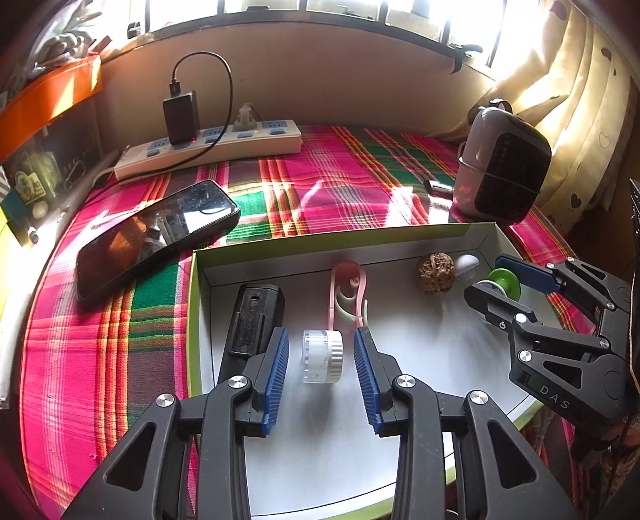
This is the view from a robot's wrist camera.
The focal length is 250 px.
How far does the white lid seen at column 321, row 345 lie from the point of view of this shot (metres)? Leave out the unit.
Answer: 0.109
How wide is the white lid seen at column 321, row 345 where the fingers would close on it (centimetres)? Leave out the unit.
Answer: 1.9
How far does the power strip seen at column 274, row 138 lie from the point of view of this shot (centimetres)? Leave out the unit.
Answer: 26.3
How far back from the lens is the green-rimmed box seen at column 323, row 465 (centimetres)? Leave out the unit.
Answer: 9.6
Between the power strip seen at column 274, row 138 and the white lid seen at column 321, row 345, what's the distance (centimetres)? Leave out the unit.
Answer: 25.5
